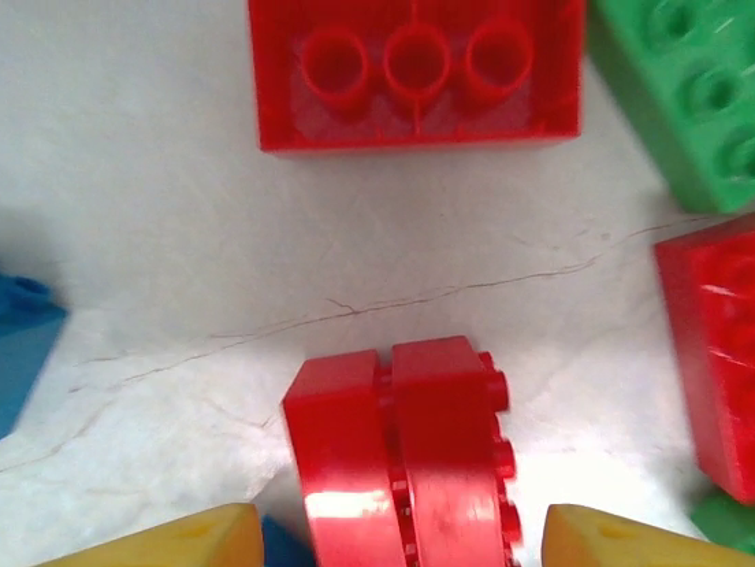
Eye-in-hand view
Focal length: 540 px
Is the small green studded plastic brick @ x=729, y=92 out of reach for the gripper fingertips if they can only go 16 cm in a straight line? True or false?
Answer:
false
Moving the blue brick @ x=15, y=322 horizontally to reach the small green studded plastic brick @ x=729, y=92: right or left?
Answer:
right
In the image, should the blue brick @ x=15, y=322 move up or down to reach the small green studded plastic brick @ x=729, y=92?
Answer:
up
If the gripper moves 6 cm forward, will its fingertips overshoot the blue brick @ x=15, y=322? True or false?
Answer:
true
